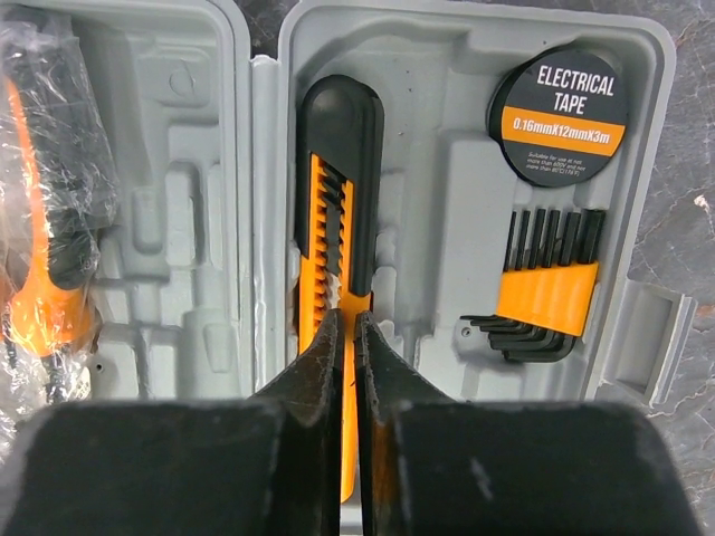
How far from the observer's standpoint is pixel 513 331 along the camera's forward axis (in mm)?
169

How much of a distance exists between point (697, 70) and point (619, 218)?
6.3cm

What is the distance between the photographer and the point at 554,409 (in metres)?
0.035

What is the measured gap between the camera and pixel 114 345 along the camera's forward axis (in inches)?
6.24

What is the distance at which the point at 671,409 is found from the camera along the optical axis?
0.200 metres

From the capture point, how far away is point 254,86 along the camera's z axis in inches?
5.12

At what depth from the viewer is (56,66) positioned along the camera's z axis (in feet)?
0.410

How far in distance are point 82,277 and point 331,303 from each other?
8.5cm

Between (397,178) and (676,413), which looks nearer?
(397,178)

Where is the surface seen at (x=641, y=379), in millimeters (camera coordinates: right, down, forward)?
(100, 38, 152)

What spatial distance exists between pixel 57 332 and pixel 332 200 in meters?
0.105

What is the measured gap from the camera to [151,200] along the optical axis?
0.502ft

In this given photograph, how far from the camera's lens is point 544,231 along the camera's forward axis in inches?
6.27

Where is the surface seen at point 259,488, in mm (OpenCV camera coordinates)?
(-7, 16, 31)

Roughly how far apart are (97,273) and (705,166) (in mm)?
231

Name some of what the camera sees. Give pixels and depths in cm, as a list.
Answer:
- utility knife (335, 190): 14.2 cm

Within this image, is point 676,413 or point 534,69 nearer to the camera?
point 534,69

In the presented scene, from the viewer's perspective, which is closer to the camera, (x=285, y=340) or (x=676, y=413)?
(x=285, y=340)
